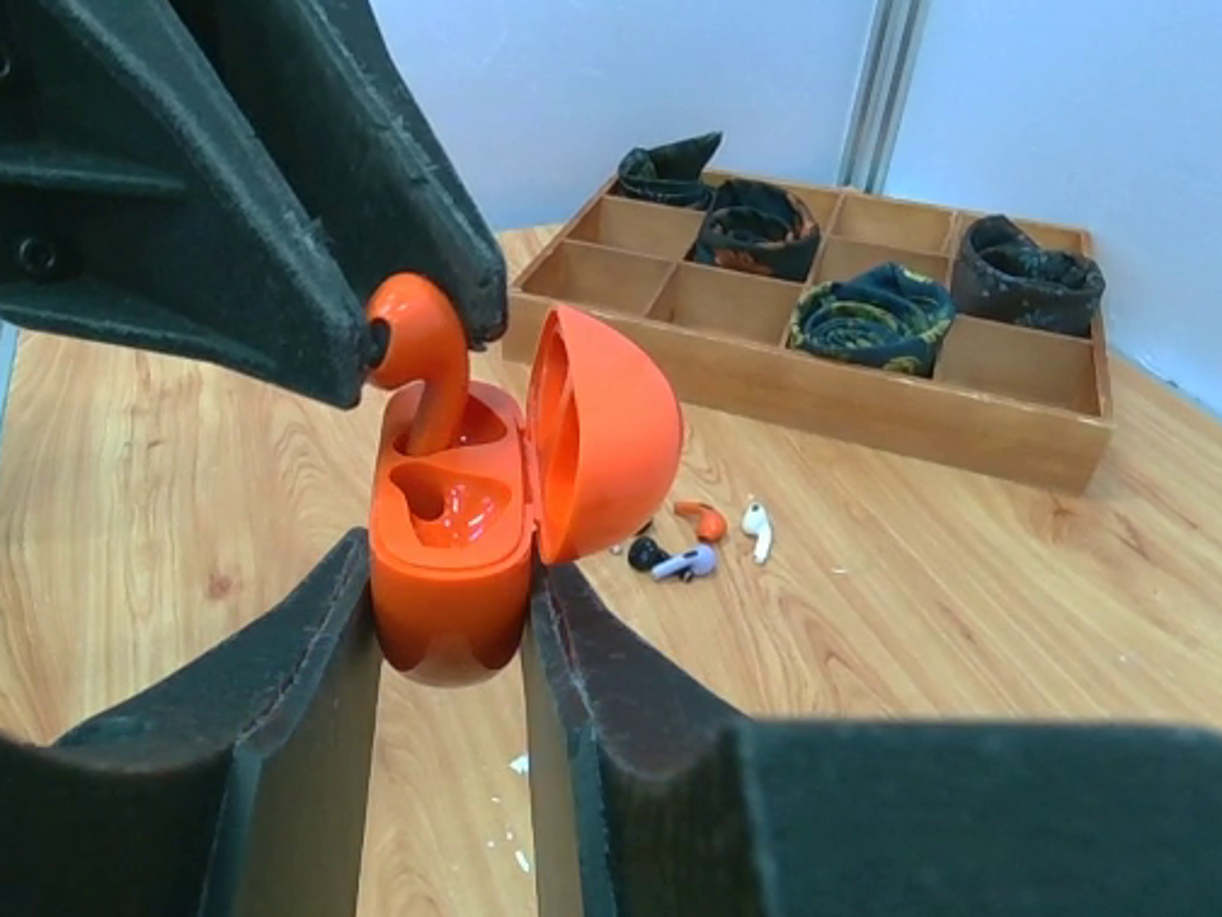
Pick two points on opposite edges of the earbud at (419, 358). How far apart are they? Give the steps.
True span ≈ 2.4 cm
Opposite edges: (414, 274), (426, 453)
Span in pixels = √((426 − 414)² + (453 − 274)²) = 179 px
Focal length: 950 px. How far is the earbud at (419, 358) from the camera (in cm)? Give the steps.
Distance = focal length × true span / span in pixels = 950 × 2.4 / 179 = 12.7 cm
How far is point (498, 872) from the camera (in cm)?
34.0
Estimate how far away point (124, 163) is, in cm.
12.9
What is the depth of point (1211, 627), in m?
0.434
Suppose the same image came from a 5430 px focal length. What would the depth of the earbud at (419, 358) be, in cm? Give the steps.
Distance = focal length × true span / span in pixels = 5430 × 2.4 / 179 = 72.8 cm
